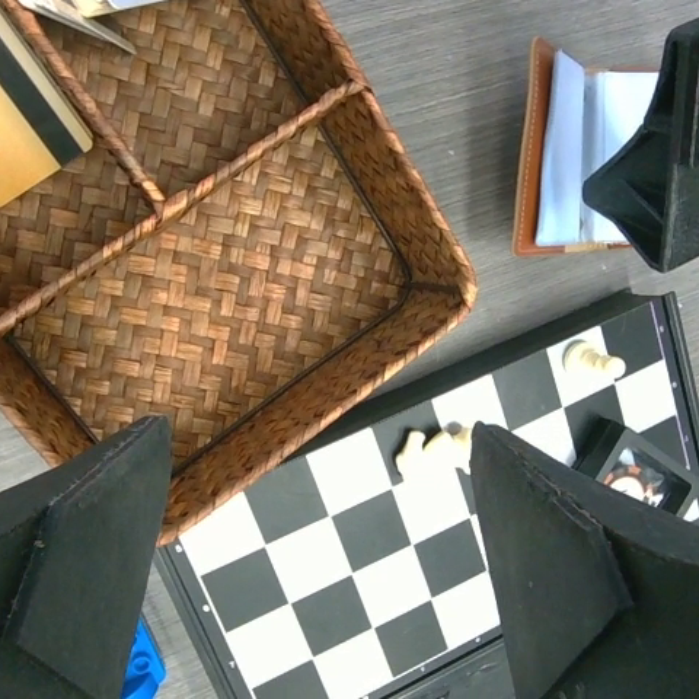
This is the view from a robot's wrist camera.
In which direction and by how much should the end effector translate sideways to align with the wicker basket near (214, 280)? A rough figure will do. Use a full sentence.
The arm's lateral step to align the jaws with the wicker basket near (214, 280) is 6 centimetres to the left.
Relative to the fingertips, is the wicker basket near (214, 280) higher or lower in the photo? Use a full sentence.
In the photo, the wicker basket near (214, 280) appears higher than the fingertips.
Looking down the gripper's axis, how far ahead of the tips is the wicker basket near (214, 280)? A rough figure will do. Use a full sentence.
The axial distance from the jaws to the wicker basket near (214, 280) is 16 centimetres.
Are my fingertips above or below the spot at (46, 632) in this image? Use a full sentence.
In the image, the fingertips are above the spot at (46, 632).
